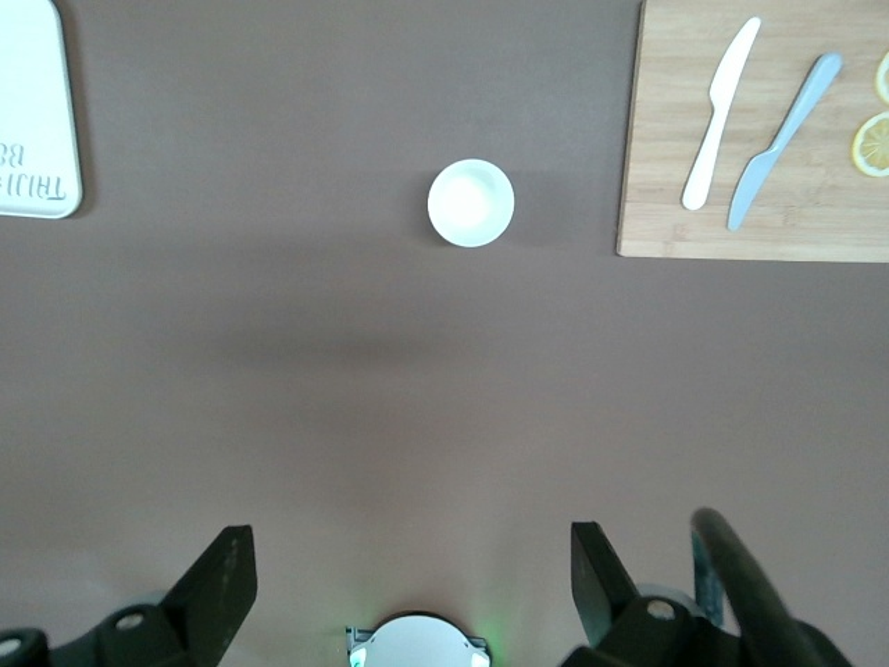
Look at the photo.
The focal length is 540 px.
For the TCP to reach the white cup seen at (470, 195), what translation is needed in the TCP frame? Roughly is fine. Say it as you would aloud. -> Thirty-five millimetres to the right, one hundred fifty millimetres up, three hundred fifty-five millimetres forward.
